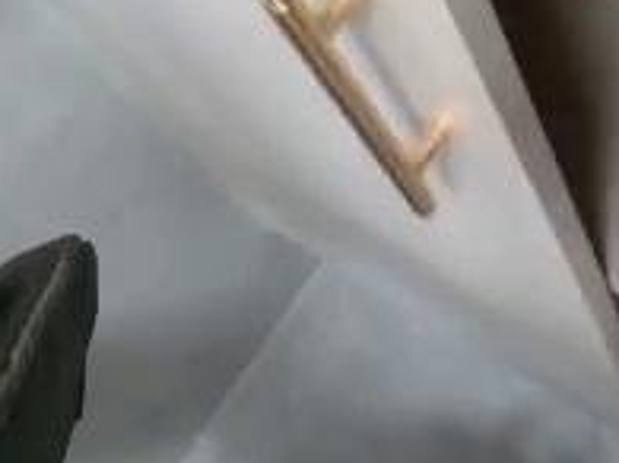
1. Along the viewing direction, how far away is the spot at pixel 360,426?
approx. 1.001 m
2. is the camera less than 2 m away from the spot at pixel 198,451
yep
